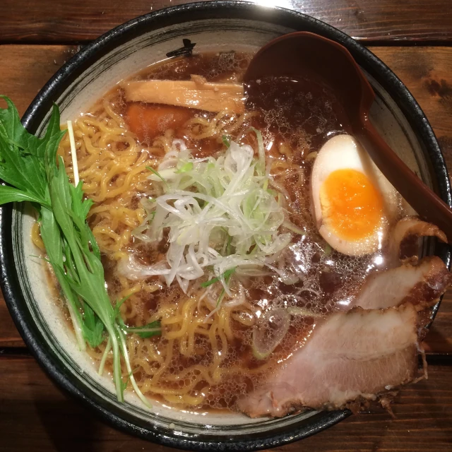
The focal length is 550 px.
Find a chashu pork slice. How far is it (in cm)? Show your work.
Location: (343, 363)
Opposite edges: (243, 411), (417, 328)
Apparent size = √((417 - 243)² + (411 - 328)²) = 193 px
Actual size ≈ 8.3 cm
Depth = focal length · actual size / apparent size = 550 · 8.3 / 193 = 23.7 cm
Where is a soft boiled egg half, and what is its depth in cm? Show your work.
Location: (350, 197)
Opposite edges: (335, 136), (366, 253)
Apparent size = √((366 - 335)² + (253 - 136)²) = 121 px
Actual size ≈ 5.8 cm
Depth = focal length · actual size / apparent size = 550 · 5.8 / 121 = 26.4 cm
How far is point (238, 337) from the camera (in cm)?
25.5
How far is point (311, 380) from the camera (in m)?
0.243
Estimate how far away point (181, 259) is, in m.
0.249
